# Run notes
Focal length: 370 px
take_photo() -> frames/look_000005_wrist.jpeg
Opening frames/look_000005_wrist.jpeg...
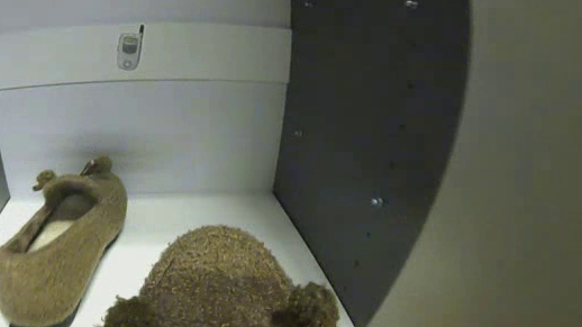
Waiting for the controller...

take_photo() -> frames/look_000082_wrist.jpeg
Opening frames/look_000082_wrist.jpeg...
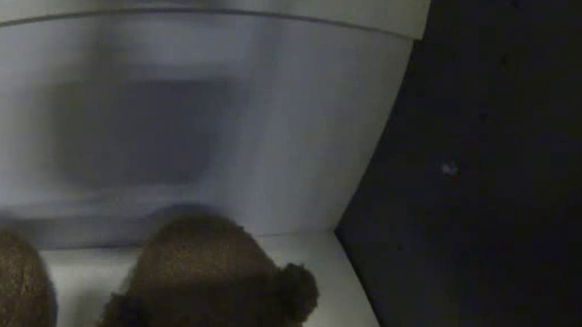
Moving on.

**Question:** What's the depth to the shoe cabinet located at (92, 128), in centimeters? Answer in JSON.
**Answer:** {"result_cm": 14.6}

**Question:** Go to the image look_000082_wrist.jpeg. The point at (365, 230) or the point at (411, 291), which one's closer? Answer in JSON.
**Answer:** {"result": "point at (411, 291)"}

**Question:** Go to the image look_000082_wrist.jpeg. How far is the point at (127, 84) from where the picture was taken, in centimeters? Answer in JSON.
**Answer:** {"result_cm": 14.0}

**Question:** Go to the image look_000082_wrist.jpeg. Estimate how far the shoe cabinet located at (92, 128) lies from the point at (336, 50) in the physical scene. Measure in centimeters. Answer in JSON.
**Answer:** {"result_cm": 11.9}

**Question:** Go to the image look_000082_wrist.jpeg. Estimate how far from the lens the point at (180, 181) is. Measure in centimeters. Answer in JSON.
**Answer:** {"result_cm": 18.7}

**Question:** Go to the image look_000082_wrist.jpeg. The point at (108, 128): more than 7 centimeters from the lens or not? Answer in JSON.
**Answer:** {"result": true}

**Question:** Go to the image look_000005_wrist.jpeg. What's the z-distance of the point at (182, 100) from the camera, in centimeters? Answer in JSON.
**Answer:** {"result_cm": 39.8}

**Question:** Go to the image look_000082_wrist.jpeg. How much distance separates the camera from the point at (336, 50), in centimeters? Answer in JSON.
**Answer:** {"result_cm": 16.4}

